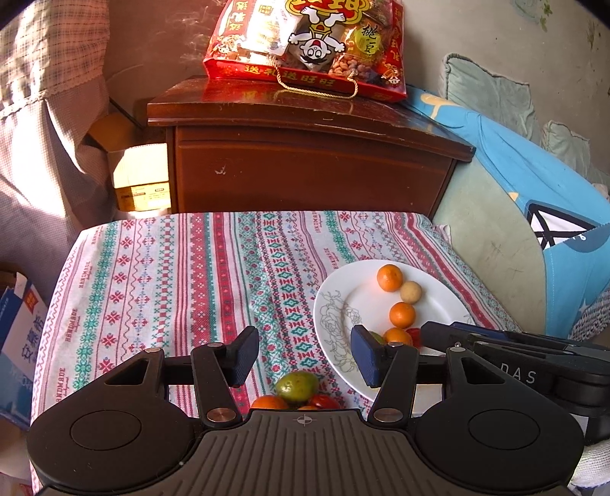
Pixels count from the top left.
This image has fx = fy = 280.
How far away from the viewer does point [524, 361] sit in centimeters? -> 10.5 cm
Check whether the distance from the camera to point [296, 171] exceeds 20 cm. Answer yes or no. -> yes
which of point [203, 463] and point [76, 140] does the camera see from farther away -> point [76, 140]
How much farther from the viewer is point [332, 148] than point [158, 376] in centimeters? -> 29.2 cm
